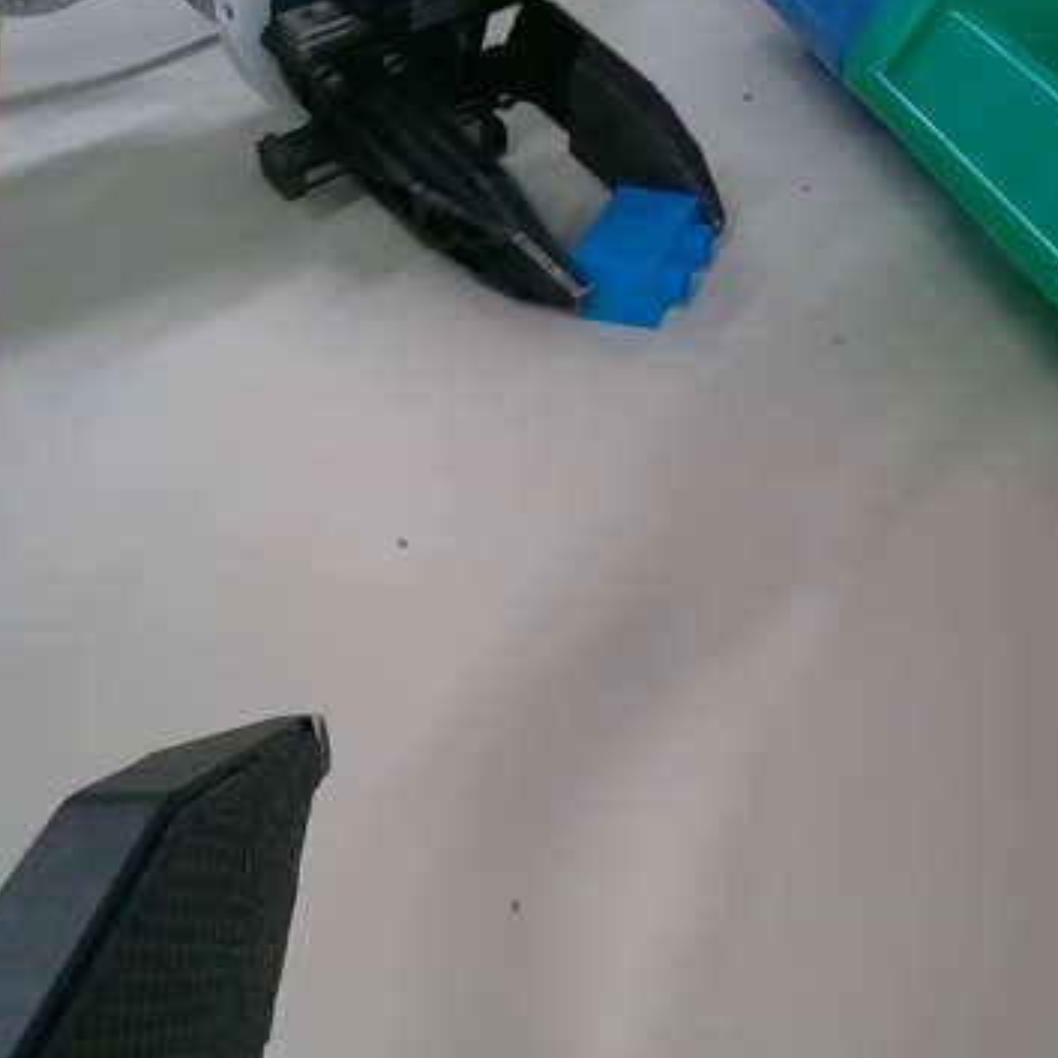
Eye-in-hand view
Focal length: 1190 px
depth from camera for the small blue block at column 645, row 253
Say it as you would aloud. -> twenty-five centimetres
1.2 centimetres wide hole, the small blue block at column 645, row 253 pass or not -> no
